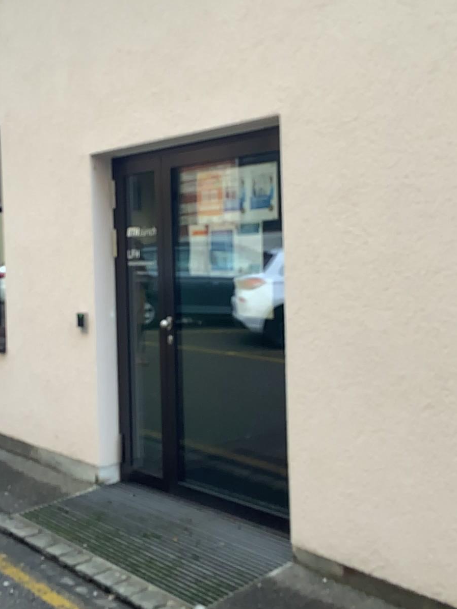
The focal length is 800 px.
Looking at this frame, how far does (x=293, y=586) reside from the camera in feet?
12.4

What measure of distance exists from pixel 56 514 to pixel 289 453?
5.46ft

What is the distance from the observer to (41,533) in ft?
14.8

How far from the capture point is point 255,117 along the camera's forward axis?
4000mm

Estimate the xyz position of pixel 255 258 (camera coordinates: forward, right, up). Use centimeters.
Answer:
(435, 15, 25)

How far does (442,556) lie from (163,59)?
2.93 m

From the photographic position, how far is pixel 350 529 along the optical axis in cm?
371

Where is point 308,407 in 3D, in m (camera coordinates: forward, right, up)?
(3.87, 0.38, -0.49)

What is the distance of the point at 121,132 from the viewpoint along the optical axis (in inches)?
190

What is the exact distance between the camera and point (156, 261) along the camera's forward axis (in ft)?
16.2

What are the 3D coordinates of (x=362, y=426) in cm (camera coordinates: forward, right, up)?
(362, 59, -54)

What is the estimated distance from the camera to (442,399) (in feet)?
10.9

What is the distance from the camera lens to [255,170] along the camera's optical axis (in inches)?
170

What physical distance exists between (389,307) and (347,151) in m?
0.72

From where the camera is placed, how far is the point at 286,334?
3.93 m
